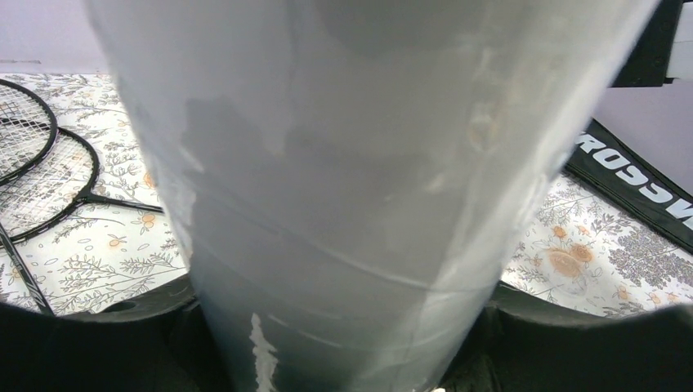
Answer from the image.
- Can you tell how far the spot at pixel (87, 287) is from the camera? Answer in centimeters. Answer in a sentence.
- In camera coordinates, the spot at pixel (87, 287) has a depth of 33.1 centimeters.
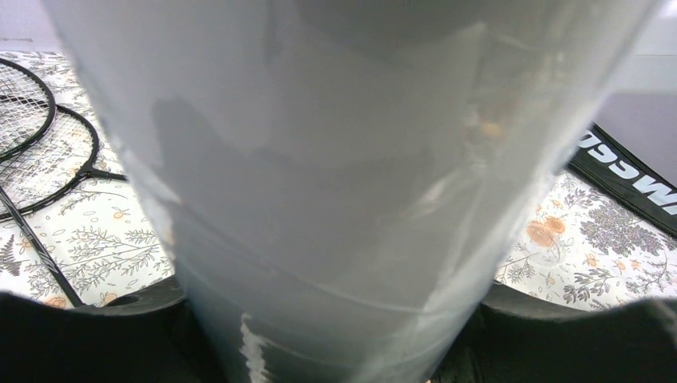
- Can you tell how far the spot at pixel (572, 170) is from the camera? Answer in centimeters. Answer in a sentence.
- In camera coordinates, the spot at pixel (572, 170) has a depth of 60.9 centimeters.
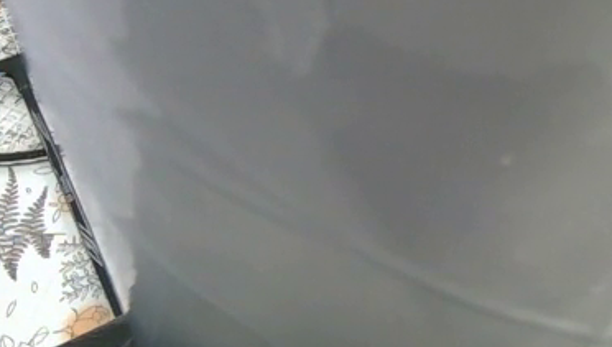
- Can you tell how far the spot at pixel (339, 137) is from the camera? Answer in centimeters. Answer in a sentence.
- In camera coordinates, the spot at pixel (339, 137) has a depth of 5.6 centimeters.
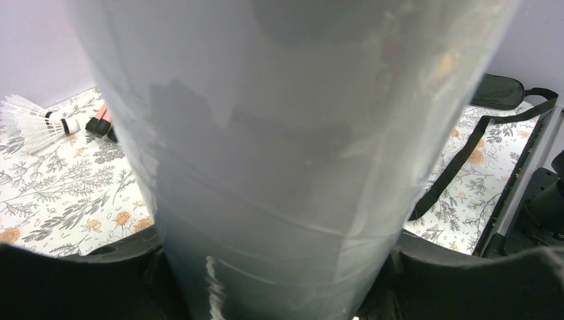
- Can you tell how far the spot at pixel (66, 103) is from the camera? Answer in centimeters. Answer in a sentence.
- In camera coordinates, the spot at pixel (66, 103) has a depth of 54.7 centimeters.
